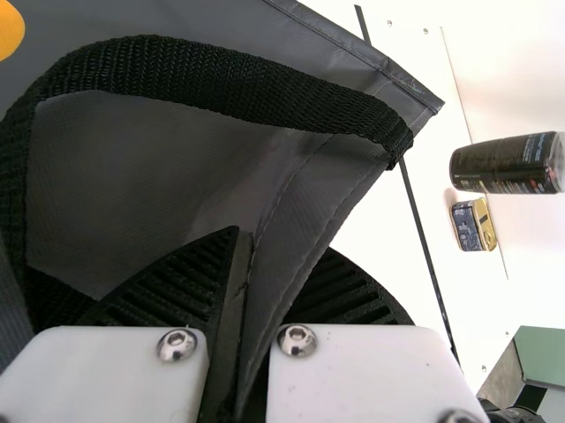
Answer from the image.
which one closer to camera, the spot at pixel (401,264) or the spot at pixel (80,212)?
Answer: the spot at pixel (80,212)
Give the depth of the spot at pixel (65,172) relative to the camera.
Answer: approx. 19.4 centimeters
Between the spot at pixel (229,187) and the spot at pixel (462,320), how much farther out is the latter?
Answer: approx. 37.6 centimeters
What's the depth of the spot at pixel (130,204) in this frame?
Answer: approx. 20.7 centimeters
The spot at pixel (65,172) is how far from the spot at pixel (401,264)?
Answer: approx. 45.8 centimeters
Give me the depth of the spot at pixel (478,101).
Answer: approx. 71.4 centimeters
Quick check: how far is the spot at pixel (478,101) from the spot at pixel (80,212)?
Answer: approx. 77.1 centimeters
